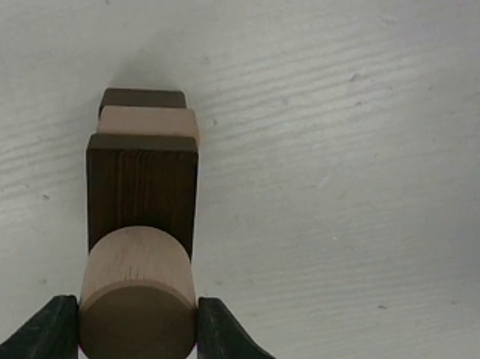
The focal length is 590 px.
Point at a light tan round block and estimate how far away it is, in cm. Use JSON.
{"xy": [136, 313], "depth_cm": 13.9}
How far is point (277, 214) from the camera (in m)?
0.247
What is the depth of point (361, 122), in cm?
23.1
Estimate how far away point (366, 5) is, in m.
0.212
